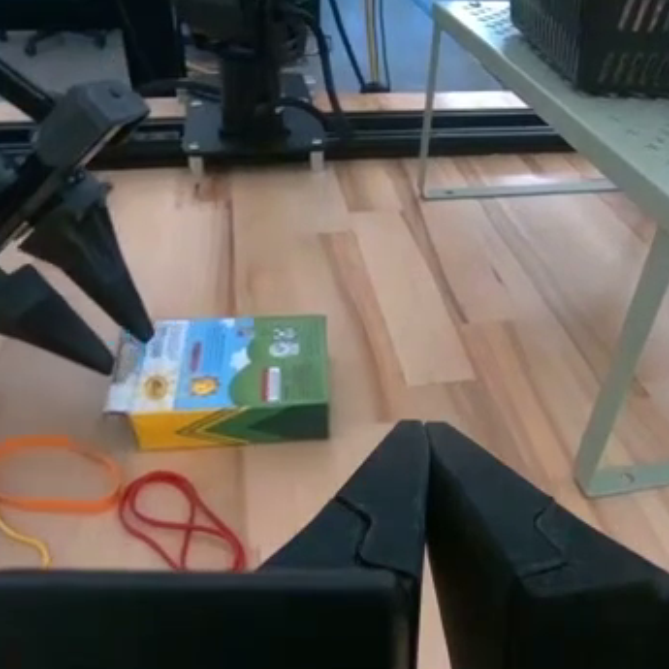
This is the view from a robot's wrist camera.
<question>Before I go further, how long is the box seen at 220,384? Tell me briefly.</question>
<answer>Approximately 10.6 cm.</answer>
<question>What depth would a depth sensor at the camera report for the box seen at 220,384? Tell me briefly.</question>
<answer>Looks like 31.3 cm.</answer>
